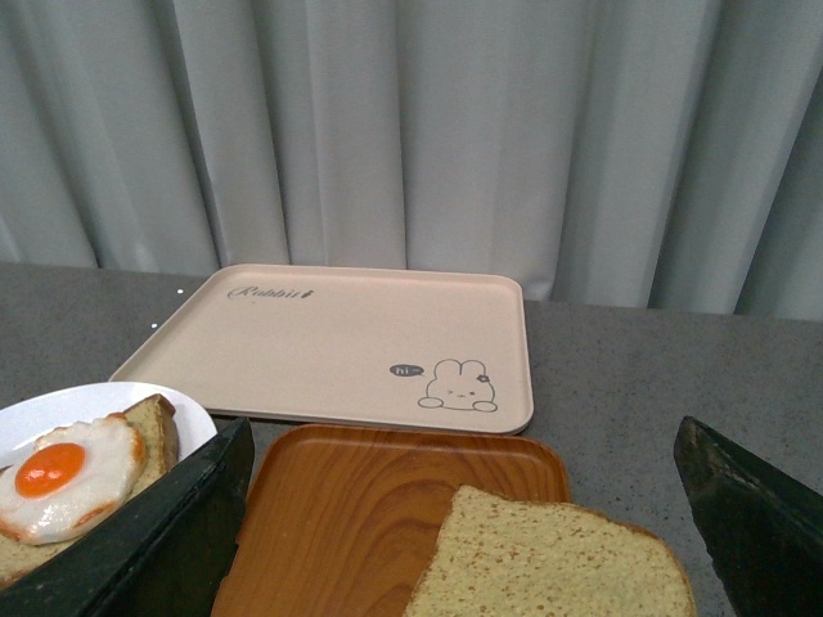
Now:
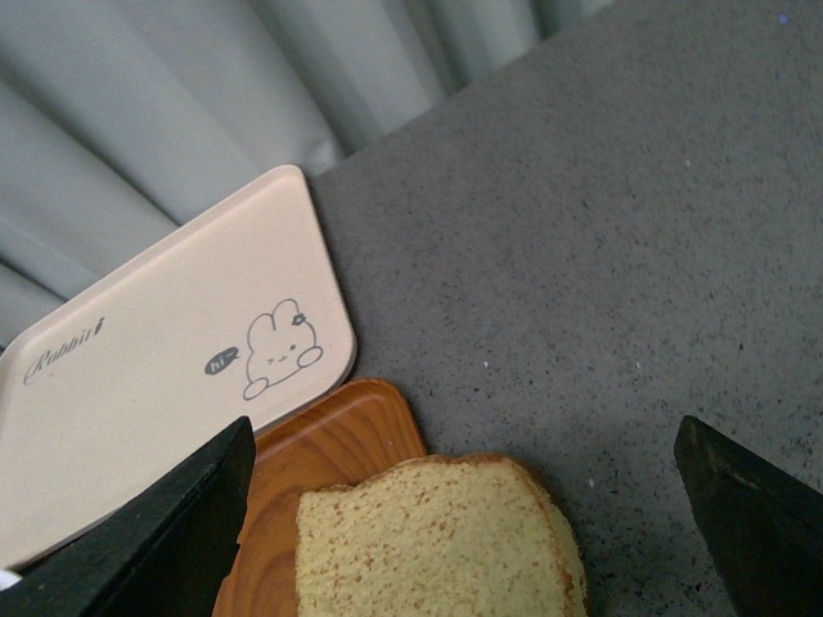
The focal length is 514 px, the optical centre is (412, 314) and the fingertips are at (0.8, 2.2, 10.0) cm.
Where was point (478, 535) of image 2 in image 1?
[621, 577]
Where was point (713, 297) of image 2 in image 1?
out of view
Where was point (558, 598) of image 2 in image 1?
out of view
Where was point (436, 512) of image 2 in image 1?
[587, 547]
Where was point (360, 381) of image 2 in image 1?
[531, 441]
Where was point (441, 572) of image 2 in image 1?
[580, 587]
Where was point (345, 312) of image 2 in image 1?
[530, 394]
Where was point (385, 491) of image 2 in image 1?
[543, 515]
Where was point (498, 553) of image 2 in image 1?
[637, 595]
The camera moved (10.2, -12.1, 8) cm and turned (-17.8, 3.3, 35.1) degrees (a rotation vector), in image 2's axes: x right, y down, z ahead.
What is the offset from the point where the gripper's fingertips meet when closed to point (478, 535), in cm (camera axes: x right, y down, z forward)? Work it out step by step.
In image 1: (621, 577)
Lens distortion: small
Without the rotation = (621, 577) rotated by (17.8, -3.3, -35.1) degrees = (635, 263)
Parallax in y = 263 - 535 = -272 px
Pixels from centre = 263 - 314 = -51 px
Depth = (focal length × move down - pixels from centre × move ahead) / parallax = (514 × (-12.1) - (-51) × 8) / (-272) = (-6219.4 - (-408)) / (-272) = -5811.4 / (-272) = 21.4 cm
Right of the camera = (x - centre x) × depth / focal length = (478 - 412) × 21.4 / 514 = 2.7 cm
Down from the camera = (y - centre y) × depth / focal length = (535 - 314) × 21.4 / 514 = 9.2 cm
From the fingertips = (right, down, depth) - fingertips = (2.7, 9.2, 21.4) - (0.8, 2.2, 10.0) = (1.9, 7.0, 11.4) cm
Between the fingers? no
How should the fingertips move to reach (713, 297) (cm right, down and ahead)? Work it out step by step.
In image 1: out of view, so can't triangulate
Estimated depth ≈ 26.1 cm
Right of the camera = (x - centre x) × depth / focal length = (713 - 412) × 26.1 / 514 = 15.3 cm
Down from the camera = (y - centre y) × depth / focal length = (297 - 314) × 26.1 / 514 = -0.9 cm
From the fingertips = (right, down, depth) - fingertips = (15.3, -0.9, 26.1) - (0.8, 2.2, 10.0) = (14.5, -3.1, 16.1) cm
Between the fingers? no
